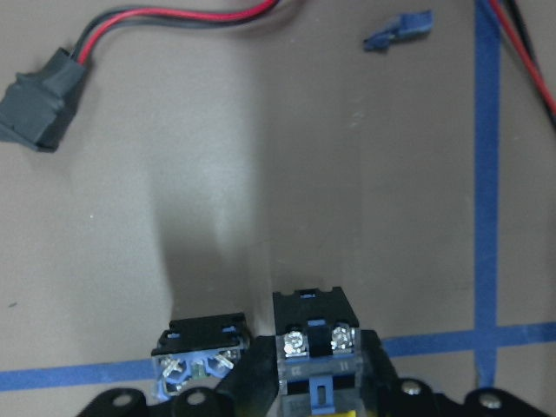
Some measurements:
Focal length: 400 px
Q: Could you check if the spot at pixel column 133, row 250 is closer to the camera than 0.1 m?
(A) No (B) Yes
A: (A) No
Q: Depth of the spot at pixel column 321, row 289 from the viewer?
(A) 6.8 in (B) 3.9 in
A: (A) 6.8 in
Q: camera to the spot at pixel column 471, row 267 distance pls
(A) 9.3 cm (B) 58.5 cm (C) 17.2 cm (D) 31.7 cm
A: (C) 17.2 cm
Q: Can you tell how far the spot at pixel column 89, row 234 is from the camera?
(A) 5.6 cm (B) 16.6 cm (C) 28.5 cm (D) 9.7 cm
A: (B) 16.6 cm
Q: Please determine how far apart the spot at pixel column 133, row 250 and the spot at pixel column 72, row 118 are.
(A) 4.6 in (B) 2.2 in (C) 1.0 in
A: (B) 2.2 in
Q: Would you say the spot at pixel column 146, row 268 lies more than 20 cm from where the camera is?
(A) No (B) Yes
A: (A) No
